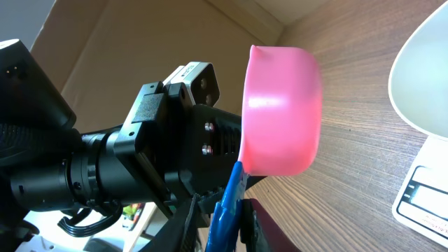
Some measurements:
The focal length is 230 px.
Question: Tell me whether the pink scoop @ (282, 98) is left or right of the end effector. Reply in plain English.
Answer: To bring the tool in line with the pink scoop @ (282, 98), nudge it right.

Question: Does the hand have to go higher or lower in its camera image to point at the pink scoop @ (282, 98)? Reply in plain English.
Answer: To be aimed dead at the pink scoop @ (282, 98), I should move in my camera view up.

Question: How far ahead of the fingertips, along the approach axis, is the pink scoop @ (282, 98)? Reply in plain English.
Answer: The gripper's remaining advance to be level with the pink scoop @ (282, 98) is 1.1 inches.

